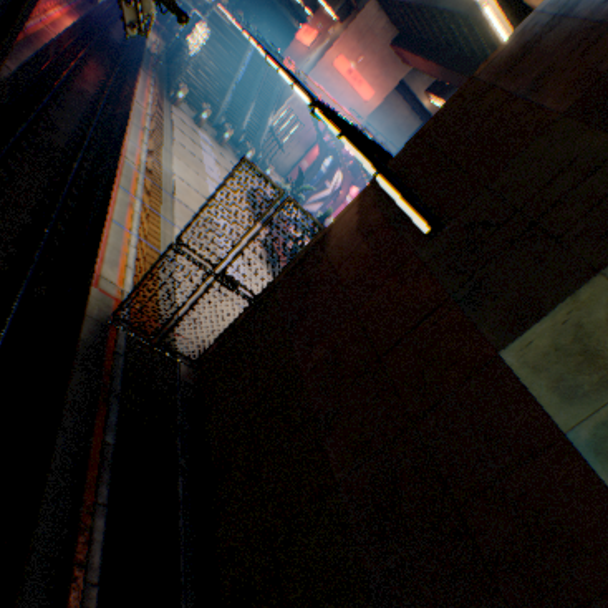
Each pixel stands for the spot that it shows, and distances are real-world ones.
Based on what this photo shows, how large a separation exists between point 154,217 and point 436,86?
37.4m

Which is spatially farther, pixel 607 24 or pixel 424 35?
pixel 424 35

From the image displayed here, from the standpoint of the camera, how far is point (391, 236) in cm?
1038

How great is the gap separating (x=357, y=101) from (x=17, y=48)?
32.2 m

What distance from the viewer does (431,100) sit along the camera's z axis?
1978 inches

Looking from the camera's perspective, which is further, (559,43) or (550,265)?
(559,43)

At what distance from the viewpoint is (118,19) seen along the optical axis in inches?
2171

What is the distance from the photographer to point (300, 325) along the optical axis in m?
11.0

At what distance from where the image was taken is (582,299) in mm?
6631

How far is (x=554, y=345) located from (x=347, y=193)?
3147 centimetres

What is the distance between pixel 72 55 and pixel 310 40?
25.6 meters

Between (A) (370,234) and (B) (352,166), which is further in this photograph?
(B) (352,166)

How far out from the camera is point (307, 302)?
11.3 metres

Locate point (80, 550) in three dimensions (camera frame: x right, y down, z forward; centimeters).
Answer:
(-326, 361, 730)

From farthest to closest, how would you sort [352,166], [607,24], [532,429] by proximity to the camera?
[352,166], [607,24], [532,429]

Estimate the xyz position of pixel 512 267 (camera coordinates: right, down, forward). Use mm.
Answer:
(2957, -479, 7728)

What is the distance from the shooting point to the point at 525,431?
6.15 m

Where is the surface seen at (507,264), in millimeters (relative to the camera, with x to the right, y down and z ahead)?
(2924, -533, 7831)

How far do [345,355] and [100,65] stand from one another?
34087 millimetres

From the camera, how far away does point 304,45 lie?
52184 millimetres

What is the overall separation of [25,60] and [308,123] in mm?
30183

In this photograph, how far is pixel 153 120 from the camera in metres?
29.9

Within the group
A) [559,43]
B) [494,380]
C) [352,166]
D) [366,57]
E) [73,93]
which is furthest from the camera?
[366,57]
